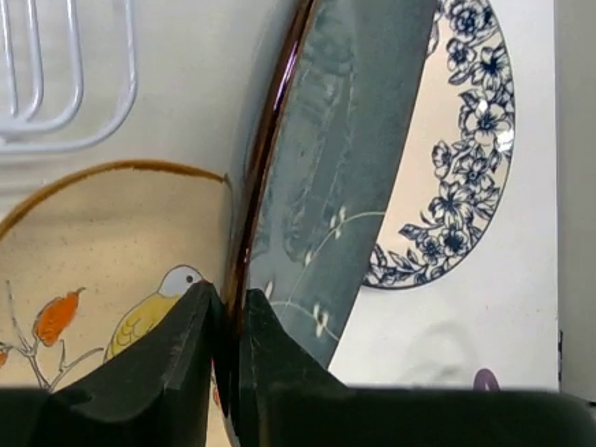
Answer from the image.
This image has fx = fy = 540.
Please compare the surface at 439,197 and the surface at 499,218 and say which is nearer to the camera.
the surface at 439,197
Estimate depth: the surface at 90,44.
23.8 cm
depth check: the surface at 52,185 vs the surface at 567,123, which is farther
the surface at 567,123
